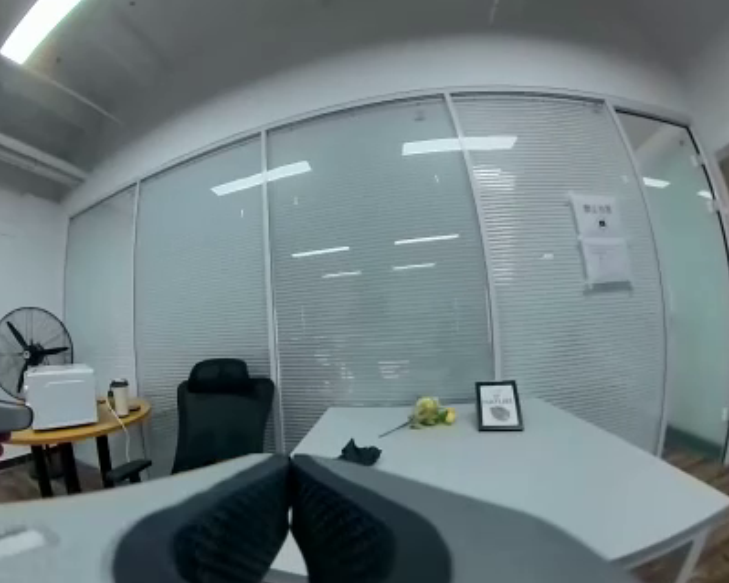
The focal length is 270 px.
The z-distance from the camera to the umbrella at <362, 450> is 0.68 m.
The estimated depth of the surface at <280, 446> from the camera is 1.30 m.
From the lens, the surface at <236, 328> is about 1.40 m away.
The distance from the umbrella at <362, 450> to the surface at <55, 238> is 3.22 m.
From the lens, the surface at <304, 141> is about 1.53 m away.
The camera is separated from the surface at <523, 192> by 1.41 m.
From the viewpoint of this photo, the surface at <172, 371> is 1.39 m away.
The distance between the lens and the surface at <55, 238> is 1.60 m.
